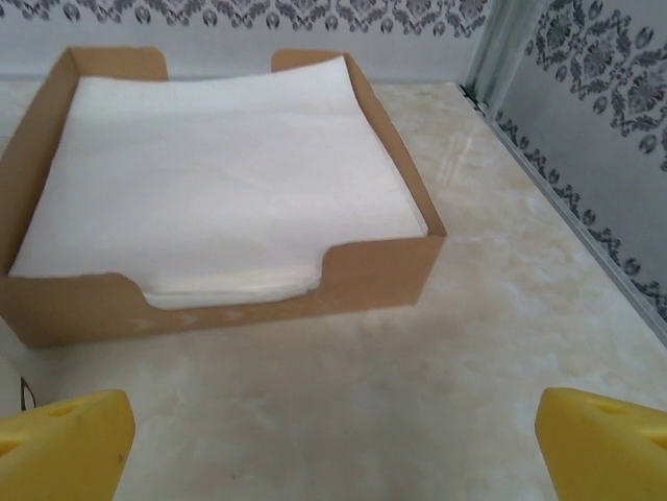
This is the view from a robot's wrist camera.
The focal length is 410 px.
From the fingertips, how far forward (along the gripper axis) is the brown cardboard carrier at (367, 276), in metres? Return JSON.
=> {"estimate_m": 0.118}
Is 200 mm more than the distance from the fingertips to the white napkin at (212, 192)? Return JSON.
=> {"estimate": true}
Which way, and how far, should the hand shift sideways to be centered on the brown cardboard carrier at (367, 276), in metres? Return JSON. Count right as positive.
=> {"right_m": 0.017}
